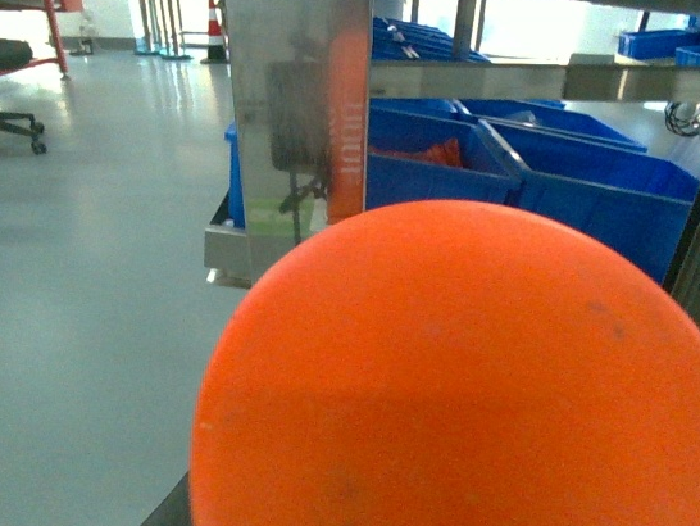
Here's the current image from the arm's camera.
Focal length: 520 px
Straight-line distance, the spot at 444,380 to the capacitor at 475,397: 0.4 cm.
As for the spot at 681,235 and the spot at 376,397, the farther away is the spot at 681,235.
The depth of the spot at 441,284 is 7.2 cm.
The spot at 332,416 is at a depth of 6.6 cm.
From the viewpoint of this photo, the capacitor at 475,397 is 6.5 cm away.
